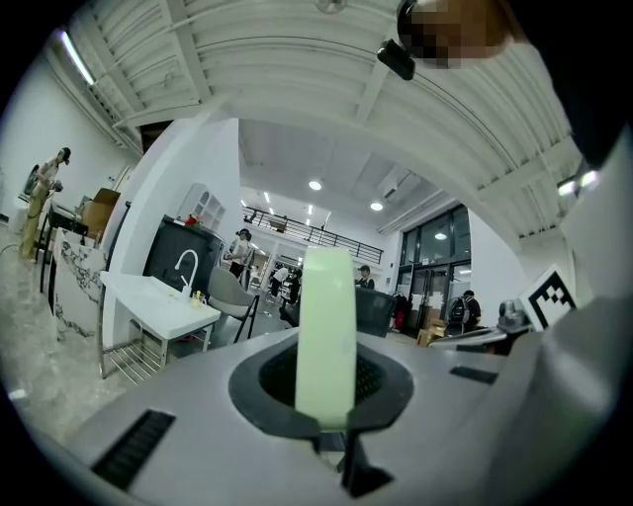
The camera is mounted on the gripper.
Between pixel <226, 220> and pixel <207, 247>, which is nearer the lens? Answer: pixel <207, 247>
Between the spot at pixel <325, 332> and pixel <256, 147>, which is nearer the lens? Answer: spot at pixel <325, 332>
How far is pixel <407, 182> away from the spot at pixel <325, 332>, in m? Answer: 6.26
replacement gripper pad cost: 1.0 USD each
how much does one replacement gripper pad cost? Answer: One replacement gripper pad costs 1.0 USD.
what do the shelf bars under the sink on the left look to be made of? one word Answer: Metal
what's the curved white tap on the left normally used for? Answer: It's used to run water into the sink for washing.
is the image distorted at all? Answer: Yes, it has strong fisheye distortion with dark, rounded corners.
